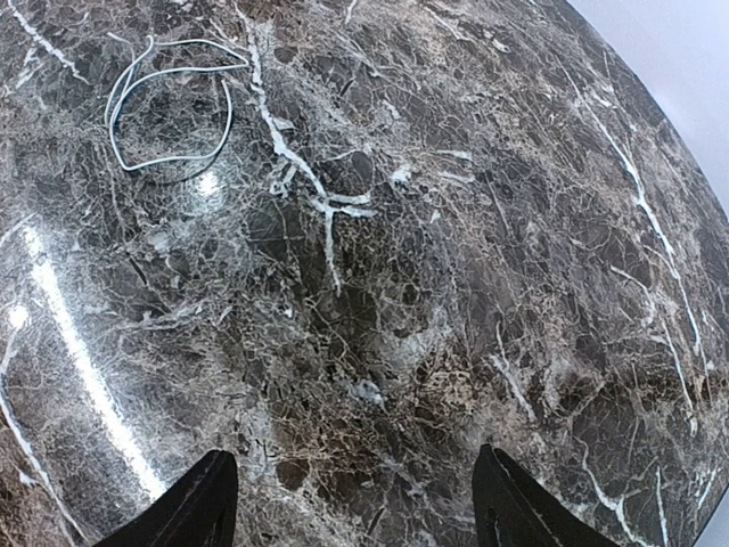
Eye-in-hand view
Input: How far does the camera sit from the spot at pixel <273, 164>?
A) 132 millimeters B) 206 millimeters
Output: B
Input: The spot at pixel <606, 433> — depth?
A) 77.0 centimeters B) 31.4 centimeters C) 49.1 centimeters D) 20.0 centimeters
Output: D
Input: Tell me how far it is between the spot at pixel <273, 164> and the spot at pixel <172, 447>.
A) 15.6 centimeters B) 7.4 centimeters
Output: A
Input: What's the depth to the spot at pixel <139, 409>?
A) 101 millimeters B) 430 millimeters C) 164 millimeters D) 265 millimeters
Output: C
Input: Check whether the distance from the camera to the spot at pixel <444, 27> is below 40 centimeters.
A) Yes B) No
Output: A
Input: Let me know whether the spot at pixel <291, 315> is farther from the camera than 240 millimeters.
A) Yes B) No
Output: B
